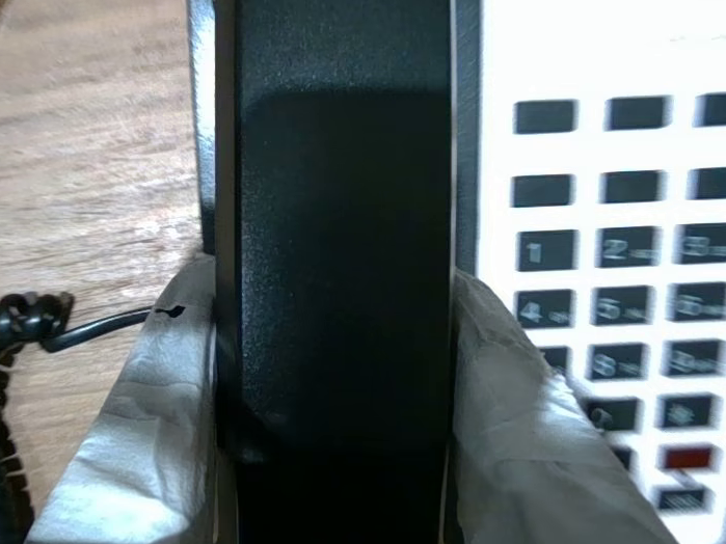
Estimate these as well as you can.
Prompt: How far from the camera would you say the spot at column 673, row 235 is, in mm? Number only.
Response: 202

Prompt: depth of the spot at column 671, row 495
Answer in mm. Number only.
Response: 205

Prompt: Taking depth into account, what's the distance between the spot at column 570, row 233 and the spot at column 597, row 33, in mm? Number only.
Response: 53

Prompt: So which is further, the spot at column 679, row 127 or the spot at column 419, row 14?
Response: spot at column 679, row 127

Prompt: Based on this photo, what's the distance between the spot at column 673, row 235 and the spot at column 671, row 495, in mm? Number only.
Response: 75

Prompt: In this picture, how far from the camera is the spot at column 597, row 33, in mm? Number only.
Response: 196

Prompt: distance from camera to the spot at column 570, row 233, in mm? Number only.
Response: 198

